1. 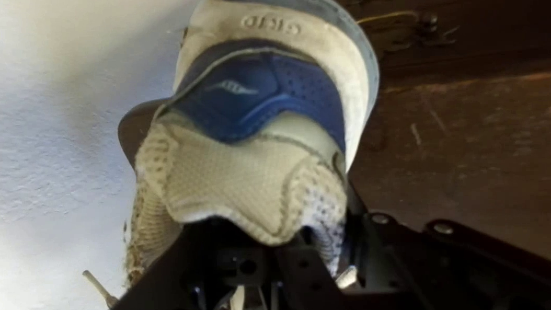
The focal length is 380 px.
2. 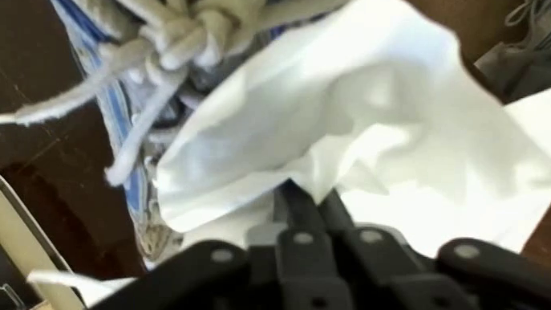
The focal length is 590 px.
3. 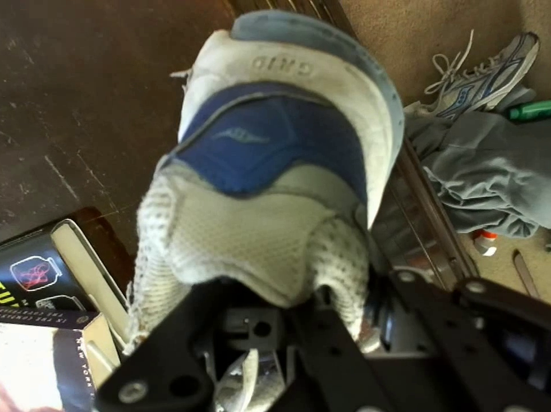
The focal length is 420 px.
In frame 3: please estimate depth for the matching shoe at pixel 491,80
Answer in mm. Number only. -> 806
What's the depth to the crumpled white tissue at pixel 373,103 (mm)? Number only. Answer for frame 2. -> 158
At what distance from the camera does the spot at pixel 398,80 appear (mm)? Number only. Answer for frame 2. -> 158
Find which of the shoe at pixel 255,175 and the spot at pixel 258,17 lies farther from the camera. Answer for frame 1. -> spot at pixel 258,17
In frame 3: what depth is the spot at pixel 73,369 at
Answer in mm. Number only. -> 288
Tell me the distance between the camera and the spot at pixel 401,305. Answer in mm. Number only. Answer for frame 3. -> 117
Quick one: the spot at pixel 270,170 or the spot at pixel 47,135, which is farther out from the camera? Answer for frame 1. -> spot at pixel 47,135
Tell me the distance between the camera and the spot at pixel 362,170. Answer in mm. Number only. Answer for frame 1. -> 213
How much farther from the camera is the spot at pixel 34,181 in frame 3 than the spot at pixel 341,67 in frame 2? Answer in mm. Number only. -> 150
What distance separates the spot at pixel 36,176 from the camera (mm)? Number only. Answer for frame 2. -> 275
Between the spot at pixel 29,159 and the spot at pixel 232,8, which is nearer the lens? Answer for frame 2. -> spot at pixel 232,8
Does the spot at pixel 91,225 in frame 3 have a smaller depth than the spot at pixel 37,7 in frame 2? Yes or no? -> No.
